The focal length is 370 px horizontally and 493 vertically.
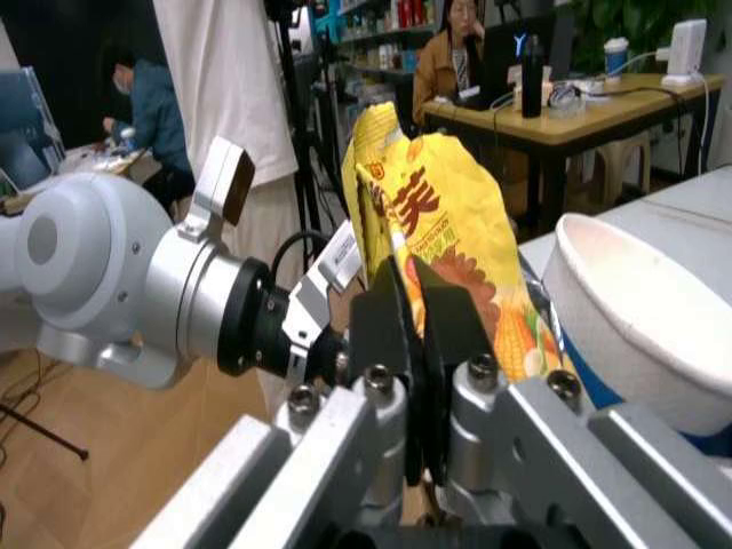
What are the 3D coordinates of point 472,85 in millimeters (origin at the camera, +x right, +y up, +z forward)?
(621, 807, 2066)

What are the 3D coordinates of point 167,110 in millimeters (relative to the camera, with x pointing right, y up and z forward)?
(-1285, 824, 2421)

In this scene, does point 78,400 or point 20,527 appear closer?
point 20,527

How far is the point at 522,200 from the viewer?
2538 millimetres

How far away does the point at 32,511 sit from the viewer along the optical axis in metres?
1.421

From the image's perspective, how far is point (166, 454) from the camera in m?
1.523

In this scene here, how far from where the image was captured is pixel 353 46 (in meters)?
3.912

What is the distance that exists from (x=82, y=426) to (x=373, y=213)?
2148mm

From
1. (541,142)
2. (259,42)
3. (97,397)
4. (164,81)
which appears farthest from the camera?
(164,81)

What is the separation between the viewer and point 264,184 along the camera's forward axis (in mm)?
998

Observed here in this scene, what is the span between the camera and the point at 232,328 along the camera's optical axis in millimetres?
256

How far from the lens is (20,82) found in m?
3.244

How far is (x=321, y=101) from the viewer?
3.803 m

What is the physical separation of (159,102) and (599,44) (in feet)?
9.017

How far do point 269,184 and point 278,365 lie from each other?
0.794 m

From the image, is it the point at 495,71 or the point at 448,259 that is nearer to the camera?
the point at 448,259

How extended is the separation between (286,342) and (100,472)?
1.707m
